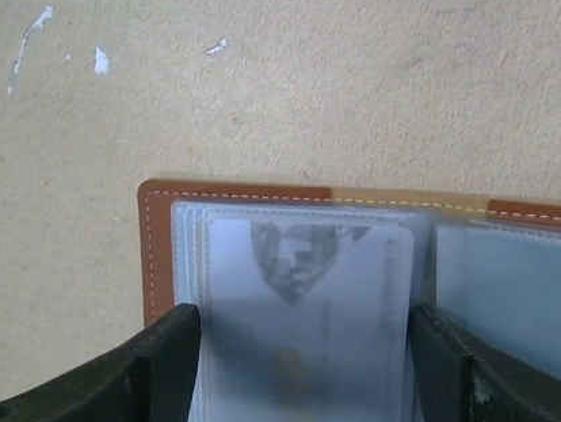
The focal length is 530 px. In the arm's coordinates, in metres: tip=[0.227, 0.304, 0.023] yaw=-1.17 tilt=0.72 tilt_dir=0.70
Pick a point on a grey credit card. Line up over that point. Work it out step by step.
Grey credit card: at (308, 266)
Where the gripper would land: (305, 316)
Gap right in the picture ≈ 0.001 m
Gap up in the picture ≈ 0.016 m
Picture right, in the arm's axes = (cos(yaw), sin(yaw)) = (cos(-1.17), sin(-1.17)) = (0.390, -0.921)
Picture up, in the arm's axes = (-sin(yaw), cos(yaw)) = (0.921, 0.390)
Move = gap right · picture right + gap up · picture up = 0.001 · (0.390, -0.921) + 0.016 · (0.921, 0.390) = (0.015, 0.005) m
Goal = tip + move = (0.227, 0.304) + (0.015, 0.005) = (0.242, 0.309) m
Distance to move = √(0.015² + 0.005²) = 0.016 m
Lined up before moving (within 0.02 m)? 0.016 < 0.02, so yes
